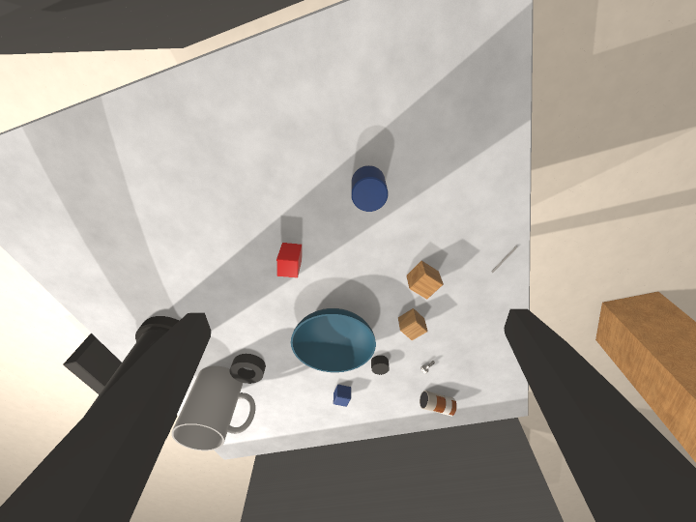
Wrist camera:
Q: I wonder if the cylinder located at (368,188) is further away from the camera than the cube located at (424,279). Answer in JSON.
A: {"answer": false}
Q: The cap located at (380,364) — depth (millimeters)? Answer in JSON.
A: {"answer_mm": 558}
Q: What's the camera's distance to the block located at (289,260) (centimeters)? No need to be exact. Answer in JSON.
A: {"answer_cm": 41}
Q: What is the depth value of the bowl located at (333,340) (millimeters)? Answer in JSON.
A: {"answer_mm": 546}
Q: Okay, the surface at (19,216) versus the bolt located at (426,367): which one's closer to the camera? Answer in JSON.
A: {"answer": "surface at (19,216)"}
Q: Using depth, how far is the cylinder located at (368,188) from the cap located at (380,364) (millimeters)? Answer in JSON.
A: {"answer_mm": 329}
